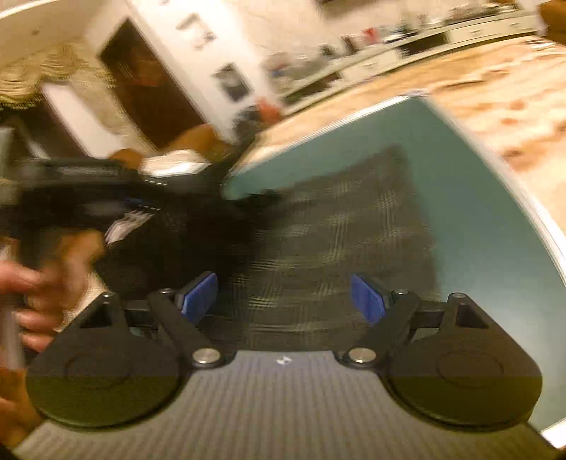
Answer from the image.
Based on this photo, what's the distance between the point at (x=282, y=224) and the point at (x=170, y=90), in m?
2.547
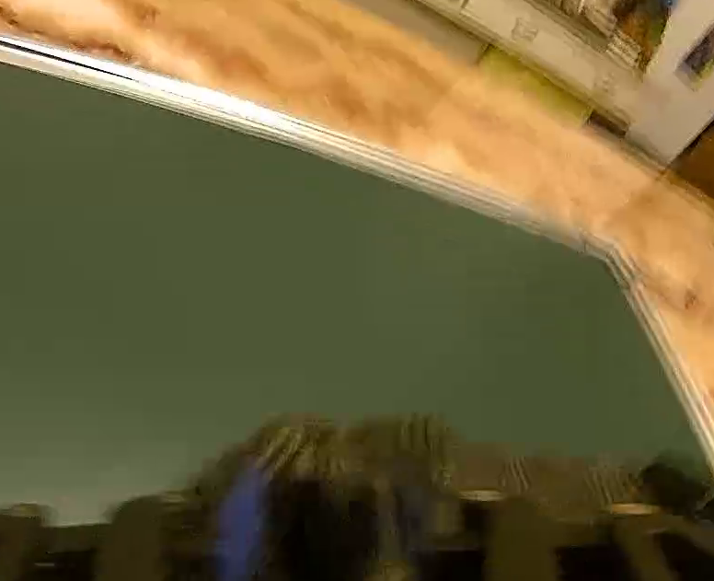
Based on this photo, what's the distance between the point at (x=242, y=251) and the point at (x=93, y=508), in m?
0.106
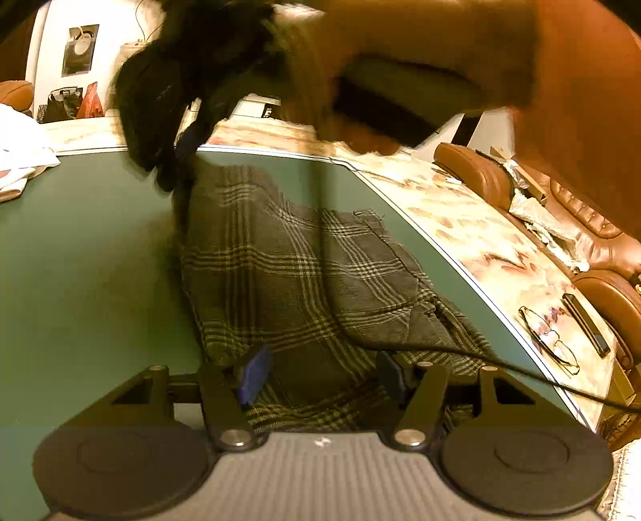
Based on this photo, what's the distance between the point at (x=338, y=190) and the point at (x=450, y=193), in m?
0.435
